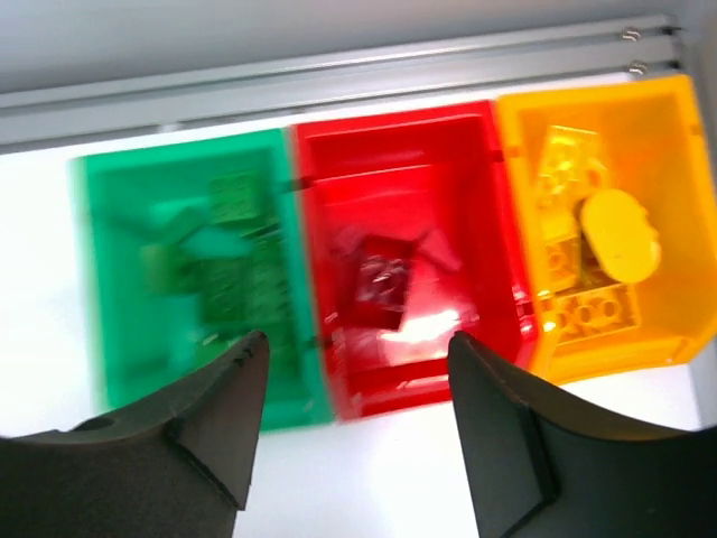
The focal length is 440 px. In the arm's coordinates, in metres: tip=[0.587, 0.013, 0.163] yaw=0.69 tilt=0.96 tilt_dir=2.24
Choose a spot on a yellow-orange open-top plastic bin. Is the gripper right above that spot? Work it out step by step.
Yellow-orange open-top plastic bin: pixel (645, 122)
Where the gripper would land: (356, 333)
Error right in the picture ≈ 0.189 m
Error up in the picture ≈ 0.133 m
Picture right, in the arm's axes = (cos(yaw), sin(yaw)) = (cos(0.69), sin(0.69)) = (0.771, 0.637)
Picture up, in the arm's axes = (-sin(yaw), cos(yaw)) = (-0.637, 0.771)
Move = error right * picture right + error up * picture up = 0.189 * (0.771, 0.637) + 0.133 * (-0.637, 0.771) = (0.061, 0.223) m
Goal = tip + move = (0.587, 0.013) + (0.061, 0.223) = (0.648, 0.236) m
Length of the move = sqrt(0.061^2 + 0.223^2) = 0.231 m
Lined up (within 0.02 m)? 0.231 >= 0.02, so no
